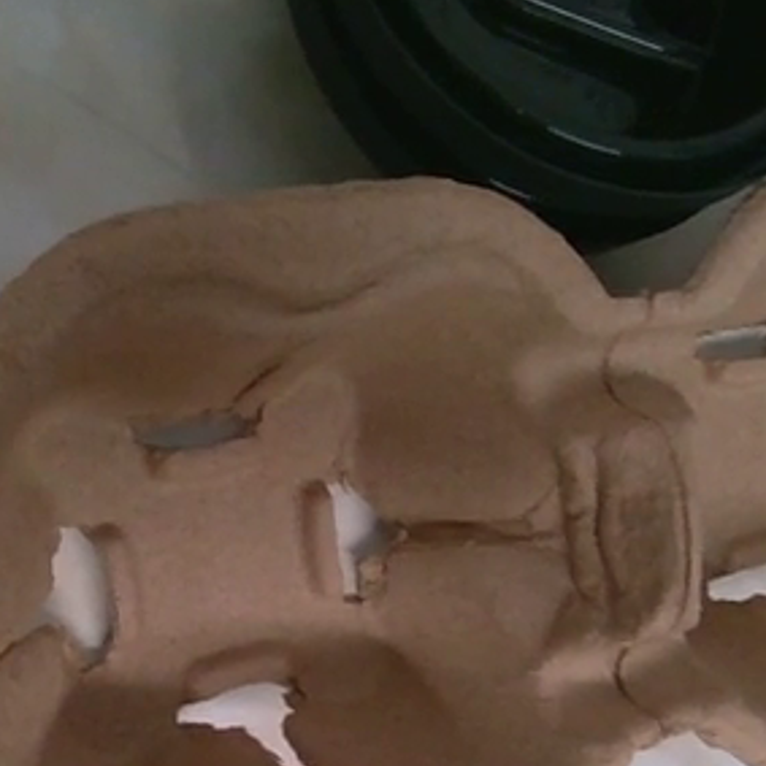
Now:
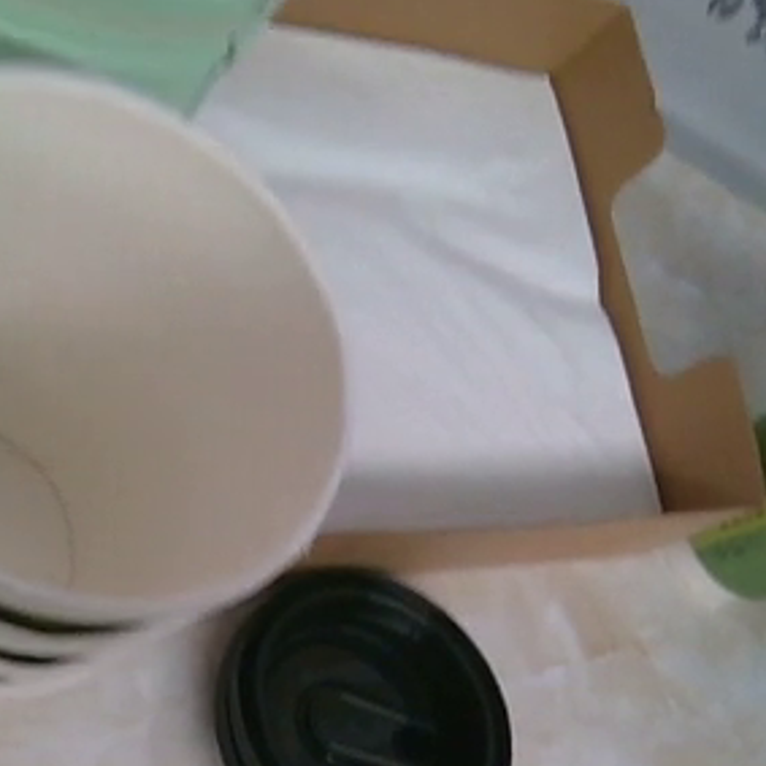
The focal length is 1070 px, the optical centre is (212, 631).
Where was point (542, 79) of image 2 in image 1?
out of view
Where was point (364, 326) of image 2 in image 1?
out of view
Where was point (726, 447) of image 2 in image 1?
out of view
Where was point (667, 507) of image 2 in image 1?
out of view
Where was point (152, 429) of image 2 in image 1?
out of view
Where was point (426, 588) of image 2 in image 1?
out of view
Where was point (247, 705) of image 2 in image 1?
out of view
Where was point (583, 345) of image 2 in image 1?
out of view
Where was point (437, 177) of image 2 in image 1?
out of view
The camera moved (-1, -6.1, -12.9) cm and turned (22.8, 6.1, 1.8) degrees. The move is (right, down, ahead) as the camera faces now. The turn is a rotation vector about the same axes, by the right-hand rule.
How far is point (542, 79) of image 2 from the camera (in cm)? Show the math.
In image 1: out of view, so can't triangulate
Depth ≈ 43.5 cm
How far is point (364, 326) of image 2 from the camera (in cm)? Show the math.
In image 1: out of view, so can't triangulate
Depth ≈ 36.3 cm
